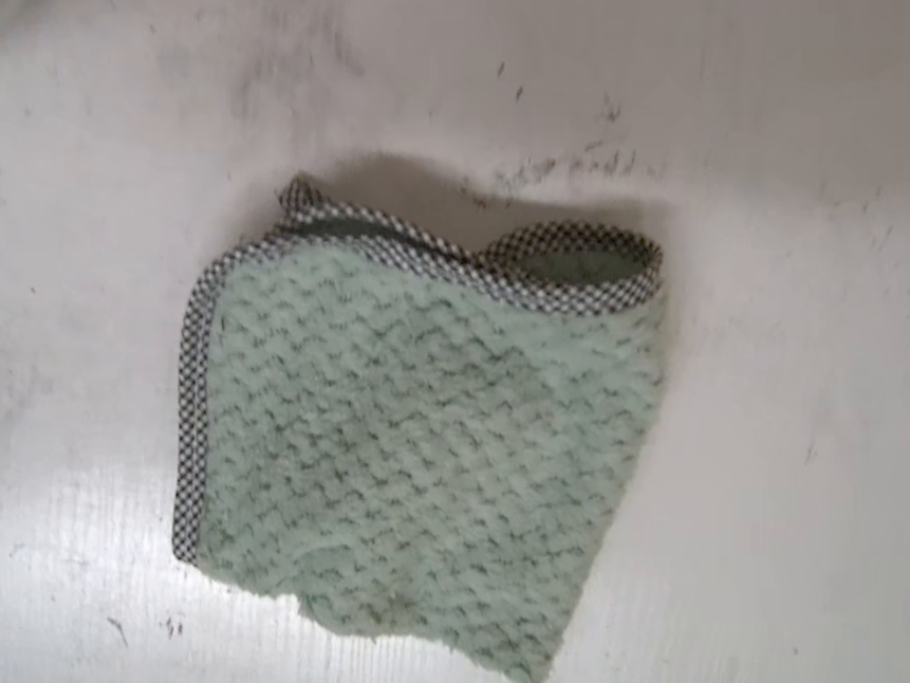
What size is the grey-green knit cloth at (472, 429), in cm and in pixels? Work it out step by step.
Real size ~ 14.9 cm
Edges: (182, 350), (630, 472)
Apparent size = sqrt((630 - 182)**2 + (472 - 350)**2) = 464 px
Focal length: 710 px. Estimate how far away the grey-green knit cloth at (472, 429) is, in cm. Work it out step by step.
Depth = focal length * real size / apparent size = 710 * 14.9 / 464 = 22.8 cm
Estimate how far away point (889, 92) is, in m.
0.215
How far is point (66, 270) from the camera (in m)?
0.239
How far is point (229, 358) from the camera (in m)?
0.236
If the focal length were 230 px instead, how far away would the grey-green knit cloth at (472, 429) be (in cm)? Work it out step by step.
Depth = focal length * real size / apparent size = 230 * 14.9 / 464 = 7.4 cm
